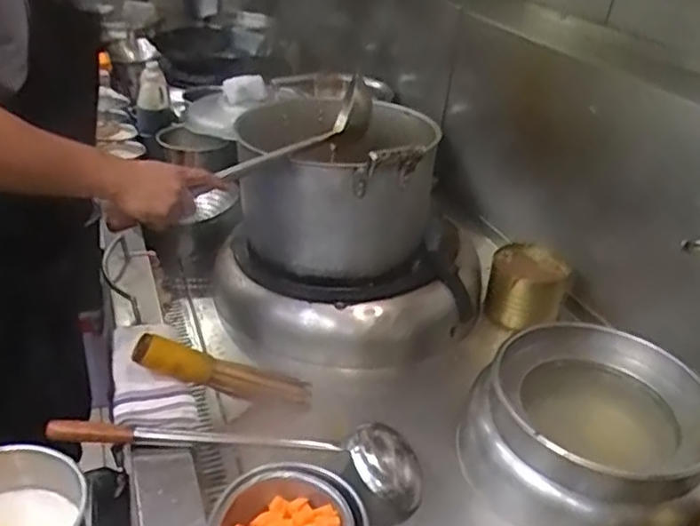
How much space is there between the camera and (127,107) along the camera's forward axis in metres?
1.665

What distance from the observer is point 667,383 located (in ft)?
3.172

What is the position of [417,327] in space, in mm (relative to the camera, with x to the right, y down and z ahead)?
(122, 117, 1203)

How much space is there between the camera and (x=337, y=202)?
113.7cm

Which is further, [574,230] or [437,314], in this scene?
[574,230]

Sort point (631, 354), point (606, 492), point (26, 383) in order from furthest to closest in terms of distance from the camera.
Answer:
point (26, 383) > point (631, 354) > point (606, 492)

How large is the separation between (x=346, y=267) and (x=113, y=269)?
42.7 cm

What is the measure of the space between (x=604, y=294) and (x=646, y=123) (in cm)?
35.4

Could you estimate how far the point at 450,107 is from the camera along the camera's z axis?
180.2 centimetres

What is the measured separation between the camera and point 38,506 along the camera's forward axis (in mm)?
742

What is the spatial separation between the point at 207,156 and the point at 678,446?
3.797ft

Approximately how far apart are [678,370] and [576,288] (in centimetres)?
42.3

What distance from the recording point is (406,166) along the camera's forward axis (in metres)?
1.067

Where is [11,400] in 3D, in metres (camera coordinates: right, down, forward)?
(-0.592, 0.240, 1.152)

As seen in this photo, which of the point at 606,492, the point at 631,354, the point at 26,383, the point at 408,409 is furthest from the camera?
the point at 408,409

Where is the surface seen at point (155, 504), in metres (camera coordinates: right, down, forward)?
(-0.245, 0.304, 0.833)

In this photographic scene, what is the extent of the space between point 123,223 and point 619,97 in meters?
0.895

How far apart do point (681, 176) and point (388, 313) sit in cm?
54.1

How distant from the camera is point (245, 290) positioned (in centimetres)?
126.7

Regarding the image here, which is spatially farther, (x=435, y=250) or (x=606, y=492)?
(x=435, y=250)

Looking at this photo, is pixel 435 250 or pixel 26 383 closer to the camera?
pixel 26 383

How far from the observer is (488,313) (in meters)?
1.310

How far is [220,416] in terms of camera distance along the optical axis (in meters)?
1.072
